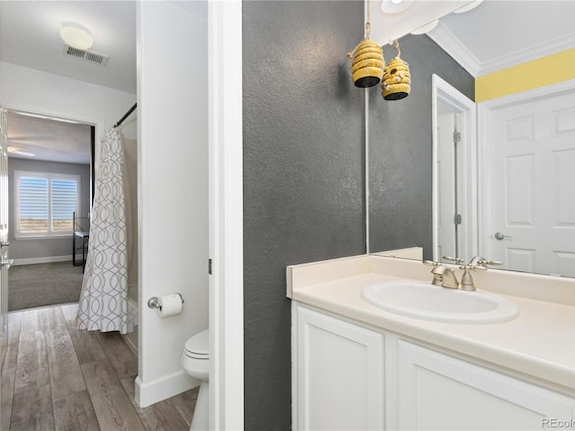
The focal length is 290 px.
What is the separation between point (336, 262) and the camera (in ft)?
4.31

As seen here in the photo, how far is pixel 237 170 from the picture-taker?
3.36 ft

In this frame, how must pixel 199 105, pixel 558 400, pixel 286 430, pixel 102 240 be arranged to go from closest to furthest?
pixel 558 400 → pixel 286 430 → pixel 199 105 → pixel 102 240

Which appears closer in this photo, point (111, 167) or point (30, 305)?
point (111, 167)

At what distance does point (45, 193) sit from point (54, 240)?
3.68ft

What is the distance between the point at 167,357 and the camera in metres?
1.83

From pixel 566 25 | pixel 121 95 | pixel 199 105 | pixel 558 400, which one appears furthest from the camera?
pixel 121 95

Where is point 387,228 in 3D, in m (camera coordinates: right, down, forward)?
(0.50, 0.06, 1.48)

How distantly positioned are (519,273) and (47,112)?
404 cm

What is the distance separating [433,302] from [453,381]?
0.43 metres

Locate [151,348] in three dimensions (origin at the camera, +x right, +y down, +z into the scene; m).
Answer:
(-0.82, 0.81, 1.77)

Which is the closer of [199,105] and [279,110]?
[279,110]

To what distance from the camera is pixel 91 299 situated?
242 centimetres

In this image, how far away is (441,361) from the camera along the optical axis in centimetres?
76

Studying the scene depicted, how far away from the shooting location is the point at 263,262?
3.64 ft

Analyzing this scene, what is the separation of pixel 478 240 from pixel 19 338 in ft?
11.8

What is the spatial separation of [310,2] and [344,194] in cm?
86

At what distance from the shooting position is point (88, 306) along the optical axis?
2438 mm

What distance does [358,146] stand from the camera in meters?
1.48

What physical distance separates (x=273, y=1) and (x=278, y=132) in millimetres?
520

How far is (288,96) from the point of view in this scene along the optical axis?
119cm

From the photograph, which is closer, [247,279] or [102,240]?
[247,279]

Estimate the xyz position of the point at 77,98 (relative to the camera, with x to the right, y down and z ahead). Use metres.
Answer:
(-2.35, -1.31, 3.24)
